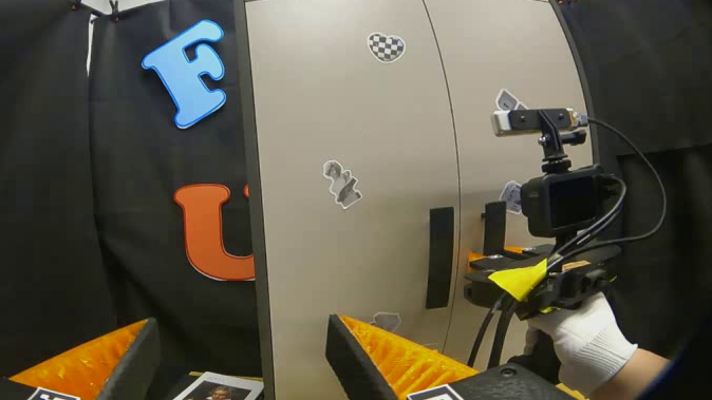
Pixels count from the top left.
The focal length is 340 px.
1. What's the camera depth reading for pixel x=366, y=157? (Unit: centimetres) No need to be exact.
About 40 cm
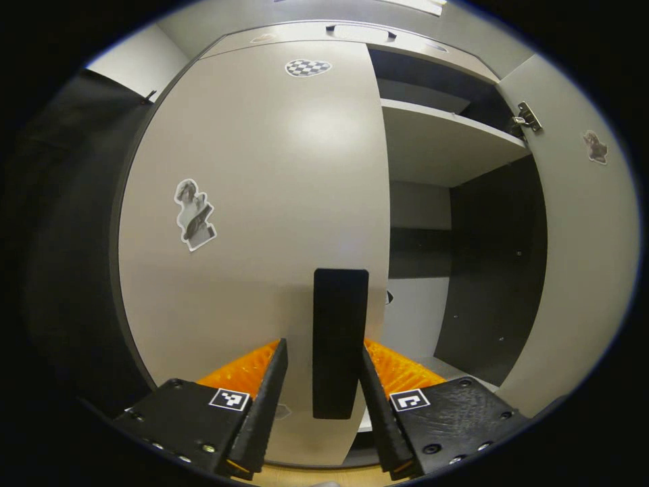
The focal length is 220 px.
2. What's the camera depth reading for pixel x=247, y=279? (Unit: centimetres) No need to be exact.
About 15 cm
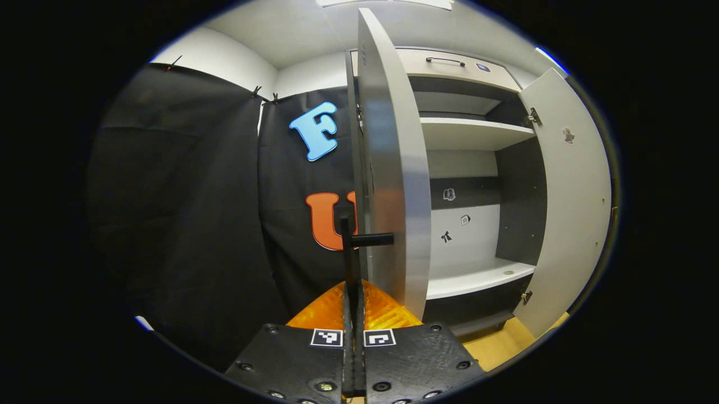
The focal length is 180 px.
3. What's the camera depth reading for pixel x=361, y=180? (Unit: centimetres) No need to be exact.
About 32 cm
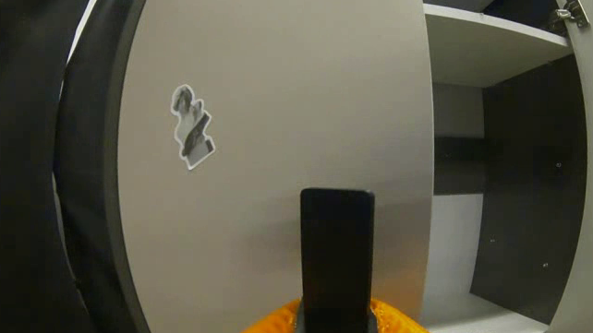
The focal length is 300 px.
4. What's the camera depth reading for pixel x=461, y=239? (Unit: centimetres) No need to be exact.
About 47 cm
